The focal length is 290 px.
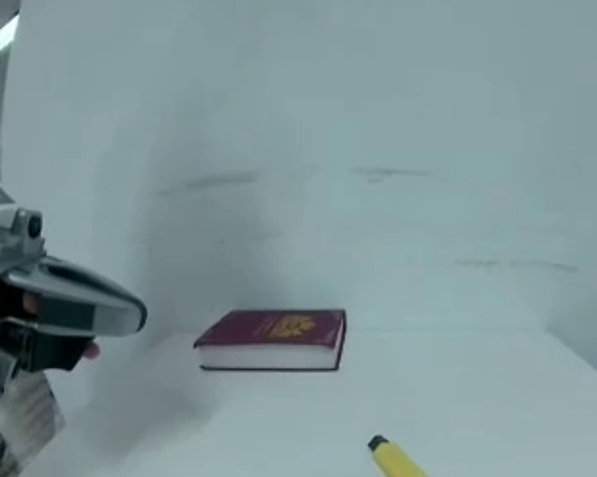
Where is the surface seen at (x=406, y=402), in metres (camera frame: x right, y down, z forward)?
(0.126, 0.199, 0.305)

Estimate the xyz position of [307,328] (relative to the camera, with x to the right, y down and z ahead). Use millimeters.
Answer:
(10, 143, 468)

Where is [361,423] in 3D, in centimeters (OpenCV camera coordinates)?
(6.1, 20.5, 28.0)

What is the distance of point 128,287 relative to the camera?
66.7cm

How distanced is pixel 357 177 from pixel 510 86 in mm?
334

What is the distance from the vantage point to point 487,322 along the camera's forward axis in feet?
1.597

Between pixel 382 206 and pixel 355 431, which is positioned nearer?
pixel 355 431

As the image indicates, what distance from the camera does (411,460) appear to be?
0.208m

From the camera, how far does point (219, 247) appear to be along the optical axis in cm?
60.1

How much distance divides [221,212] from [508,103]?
0.563 meters

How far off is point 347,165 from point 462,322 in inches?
14.60

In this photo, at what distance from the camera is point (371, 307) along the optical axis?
0.538 metres

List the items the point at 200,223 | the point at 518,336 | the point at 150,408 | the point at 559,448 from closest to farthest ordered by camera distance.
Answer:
the point at 559,448
the point at 150,408
the point at 518,336
the point at 200,223

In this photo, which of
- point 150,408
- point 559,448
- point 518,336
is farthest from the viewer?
point 518,336

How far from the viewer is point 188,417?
0.334 meters

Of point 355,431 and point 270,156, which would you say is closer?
point 355,431

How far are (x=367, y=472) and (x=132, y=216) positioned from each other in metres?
0.652

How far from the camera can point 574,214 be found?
43.2cm

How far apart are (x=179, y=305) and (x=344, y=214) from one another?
39.2 cm

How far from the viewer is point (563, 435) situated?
0.183 meters

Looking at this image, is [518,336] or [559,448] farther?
[518,336]

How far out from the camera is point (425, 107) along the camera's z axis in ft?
1.623

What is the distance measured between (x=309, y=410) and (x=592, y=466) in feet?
1.104
